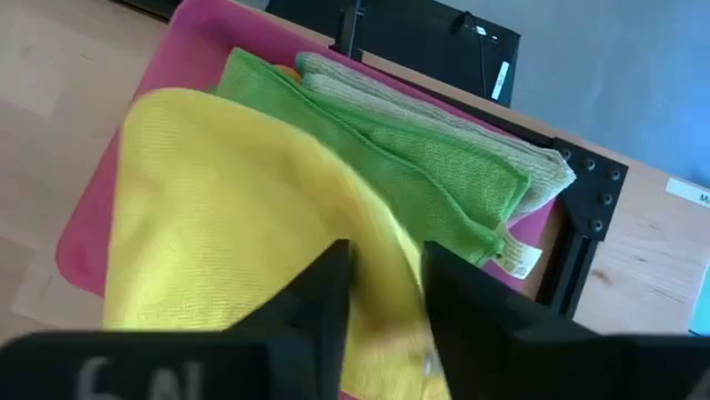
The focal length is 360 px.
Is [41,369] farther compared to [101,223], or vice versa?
[101,223]

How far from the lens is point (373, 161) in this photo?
20.5cm

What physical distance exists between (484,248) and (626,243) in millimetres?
158

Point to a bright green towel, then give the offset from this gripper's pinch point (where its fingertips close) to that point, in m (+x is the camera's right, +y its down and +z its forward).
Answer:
(401,150), offset (0.016, -0.046, 0.093)

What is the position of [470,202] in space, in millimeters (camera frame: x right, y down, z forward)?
(66, 1, 201)

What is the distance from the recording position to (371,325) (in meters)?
0.104

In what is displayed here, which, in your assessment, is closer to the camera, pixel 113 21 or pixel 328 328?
pixel 328 328

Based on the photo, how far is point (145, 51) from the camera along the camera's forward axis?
274 millimetres

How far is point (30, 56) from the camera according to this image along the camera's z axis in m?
0.269

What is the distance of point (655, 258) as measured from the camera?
279 millimetres

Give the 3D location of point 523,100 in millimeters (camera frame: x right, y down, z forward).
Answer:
(563, -330, 1190)

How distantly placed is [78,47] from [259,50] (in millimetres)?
156

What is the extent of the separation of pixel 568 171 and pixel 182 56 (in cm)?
24.6

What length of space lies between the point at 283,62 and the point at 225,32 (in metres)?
0.044

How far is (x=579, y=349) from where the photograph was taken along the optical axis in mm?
42

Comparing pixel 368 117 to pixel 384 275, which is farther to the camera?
pixel 368 117

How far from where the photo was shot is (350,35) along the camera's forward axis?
0.250 m

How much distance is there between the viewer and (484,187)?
199mm
